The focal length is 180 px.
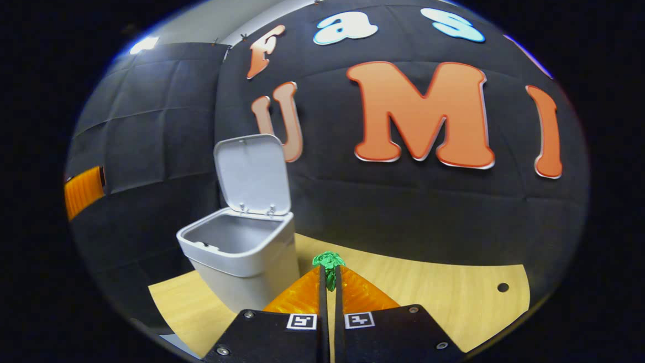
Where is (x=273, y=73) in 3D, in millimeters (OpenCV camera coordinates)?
(-187, -472, 538)

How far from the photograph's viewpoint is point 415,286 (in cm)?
35.9

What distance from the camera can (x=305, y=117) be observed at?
52.3cm

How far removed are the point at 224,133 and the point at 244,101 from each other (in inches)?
7.51

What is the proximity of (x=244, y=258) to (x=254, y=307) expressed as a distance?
0.153 m

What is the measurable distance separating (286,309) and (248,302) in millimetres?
256

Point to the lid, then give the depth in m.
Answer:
(253, 174), 0.361 m

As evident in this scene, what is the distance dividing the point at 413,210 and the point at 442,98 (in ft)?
1.105

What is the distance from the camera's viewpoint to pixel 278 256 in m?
0.265

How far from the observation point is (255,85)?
1.968 feet

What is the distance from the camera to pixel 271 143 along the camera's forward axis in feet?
1.080

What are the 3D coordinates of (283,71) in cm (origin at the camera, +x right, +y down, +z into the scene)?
(-14.1, -45.7, 51.3)

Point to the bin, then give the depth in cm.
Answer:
(245, 259), 20.0 cm

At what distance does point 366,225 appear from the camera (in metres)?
0.530

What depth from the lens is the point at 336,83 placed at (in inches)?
16.93

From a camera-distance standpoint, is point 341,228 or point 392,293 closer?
point 392,293

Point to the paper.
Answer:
(329,262)

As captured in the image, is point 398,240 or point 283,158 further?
point 398,240

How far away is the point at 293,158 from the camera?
601mm

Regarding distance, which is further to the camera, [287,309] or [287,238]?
[287,238]
